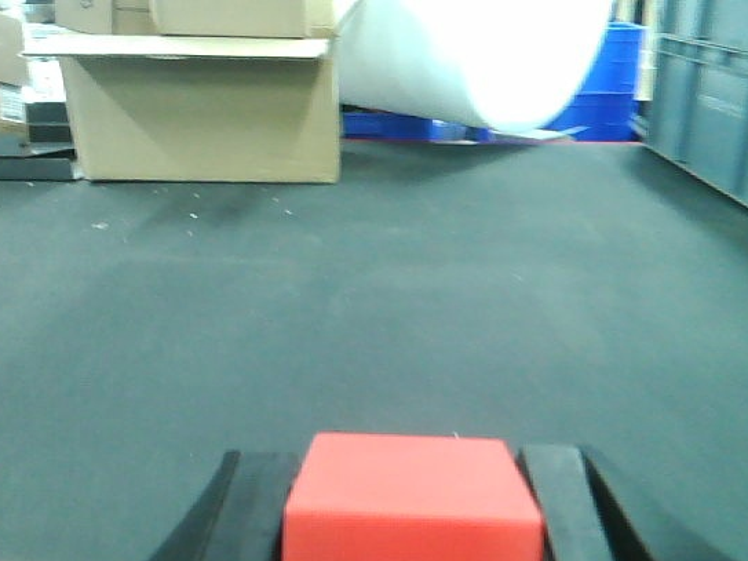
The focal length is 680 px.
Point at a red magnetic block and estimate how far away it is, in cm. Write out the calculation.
Pixel: (413, 534)
Edge pixels: (283, 547), (542, 547)
Size in pixels = 542 - 283 = 259 px
Actual size ≈ 3.2 cm
Depth = focal length · actual size / size in pixels = 680 · 3.2 / 259 = 8.4 cm
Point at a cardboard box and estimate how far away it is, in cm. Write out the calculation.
Pixel: (168, 109)
Edge pixels: (68, 106), (338, 111)
Size in pixels = √((338 - 68)² + (111 - 106)²) = 270 px
Actual size ≈ 44.1 cm
Depth = focal length · actual size / size in pixels = 680 · 44.1 / 270 = 111.1 cm
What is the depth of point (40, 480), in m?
0.51
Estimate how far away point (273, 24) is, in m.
1.09
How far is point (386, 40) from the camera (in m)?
1.26
